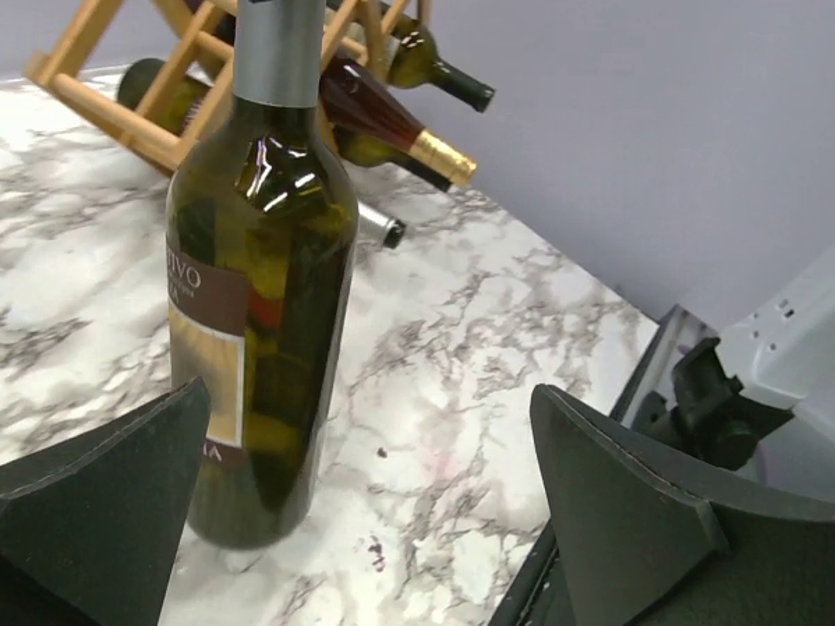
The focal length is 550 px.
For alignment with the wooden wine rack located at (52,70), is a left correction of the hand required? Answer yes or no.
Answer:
Yes
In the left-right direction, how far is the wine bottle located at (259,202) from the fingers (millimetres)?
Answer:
38 left
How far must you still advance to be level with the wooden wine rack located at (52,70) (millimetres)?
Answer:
273
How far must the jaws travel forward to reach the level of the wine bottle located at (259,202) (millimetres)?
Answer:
67
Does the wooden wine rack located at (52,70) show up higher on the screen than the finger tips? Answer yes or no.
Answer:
Yes
